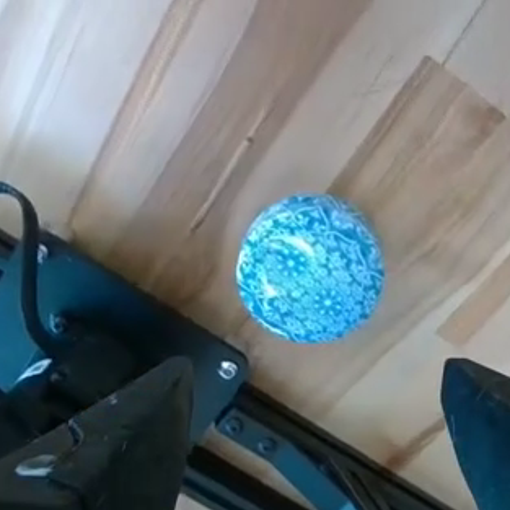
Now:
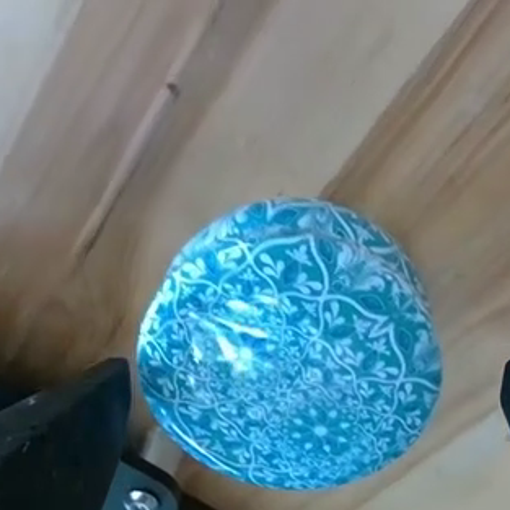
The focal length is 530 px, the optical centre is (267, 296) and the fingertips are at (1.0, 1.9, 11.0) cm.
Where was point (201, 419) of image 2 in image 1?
[269, 301]
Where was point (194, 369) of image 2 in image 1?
[266, 273]
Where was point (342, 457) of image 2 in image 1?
[339, 317]
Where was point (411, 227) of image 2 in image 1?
[373, 206]
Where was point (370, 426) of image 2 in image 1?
[351, 298]
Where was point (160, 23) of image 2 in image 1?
[245, 110]
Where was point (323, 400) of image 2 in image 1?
[328, 285]
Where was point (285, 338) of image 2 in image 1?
[309, 254]
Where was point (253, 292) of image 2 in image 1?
[294, 232]
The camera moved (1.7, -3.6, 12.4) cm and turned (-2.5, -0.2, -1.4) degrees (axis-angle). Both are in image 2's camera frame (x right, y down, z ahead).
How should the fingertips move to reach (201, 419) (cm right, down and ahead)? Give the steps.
Same point in image 1: (269, 301)
Lens distortion: small
Corrected for the turn = (269, 301) rotated by (2.5, 0.2, 1.4) degrees = (271, 278)
Parallax in y = 278 - 419 = -141 px
Pixels from centre = 278 - 296 = -18 px
Depth = (focal length × move down - pixels from centre × move ahead) / parallax = (530 × (-3.6) - (-18) × 12.4) / (-141) = (-1908 - (-223.2)) / (-141) = -1684.8 / (-141) = 11.9 cm
Right of the camera = (x - centre x) × depth / focal length = (201 - 267) × 11.9 / 530 = -1.5 cm
Down from the camera = (y - centre y) × depth / focal length = (419 - 296) × 11.9 / 530 = 2.8 cm
Offset = (right, down, depth) - fingertips = (-1.5, 2.8, 11.9) - (1.0, 1.9, 11.0) = (-2.5, 0.9, 0.9) cm
Would the fingertips close on that exact spot? maybe
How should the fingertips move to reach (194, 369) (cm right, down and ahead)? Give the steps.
Same point in image 1: (266, 273)
Lens distortion: small
Corrected for the turn = (266, 273) rotated by (2.5, 0.2, 1.4) degrees = (269, 250)
Parallax in y = 250 - 369 = -119 px
Pixels from centre = 250 - 296 = -46 px
Depth = (focal length × move down - pixels from centre × move ahead) / parallax = (530 × (-3.6) - (-46) × 12.4) / (-119) = (-1908 - (-570.4)) / (-119) = -1337.6 / (-119) = 11.2 cm
Right of the camera = (x - centre x) × depth / focal length = (194 - 267) × 11.2 / 530 = -1.5 cm
Down from the camera = (y - centre y) × depth / focal length = (369 - 296) × 11.2 / 530 = 1.5 cm
Offset = (right, down, depth) - fingertips = (-1.5, 1.5, 11.2) - (1.0, 1.9, 11.0) = (-2.5, -0.4, 0.2) cm
Would the fingertips close on that exact spot? maybe
